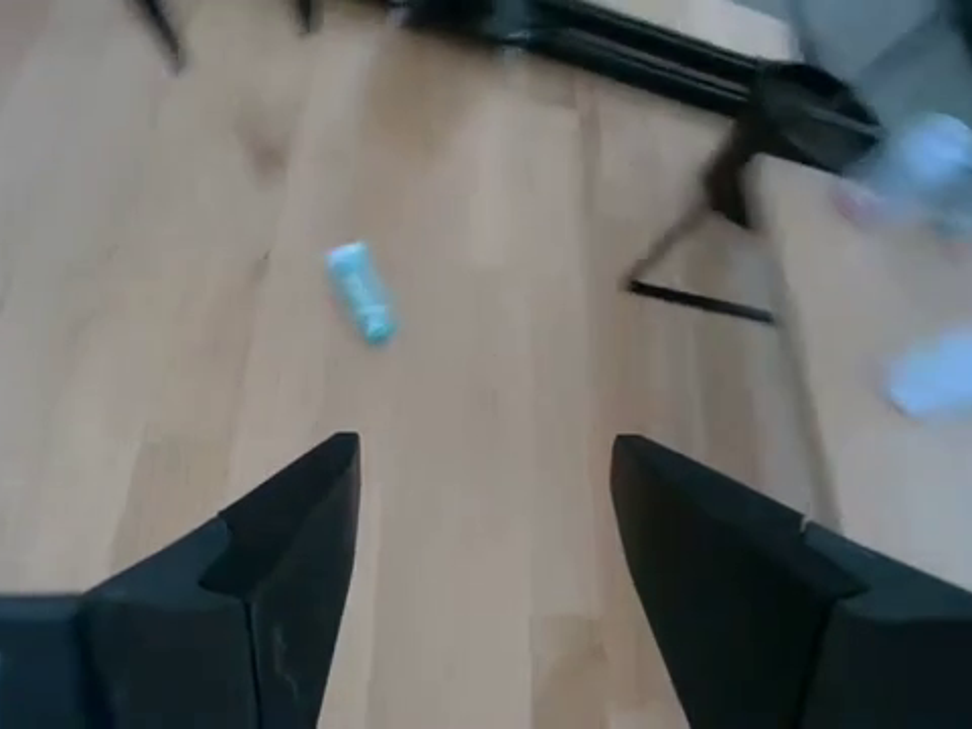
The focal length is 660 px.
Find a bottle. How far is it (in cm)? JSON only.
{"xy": [361, 290], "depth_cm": 43.8}
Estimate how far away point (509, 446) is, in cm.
43.1
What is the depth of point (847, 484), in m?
0.308
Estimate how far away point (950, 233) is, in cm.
40.7
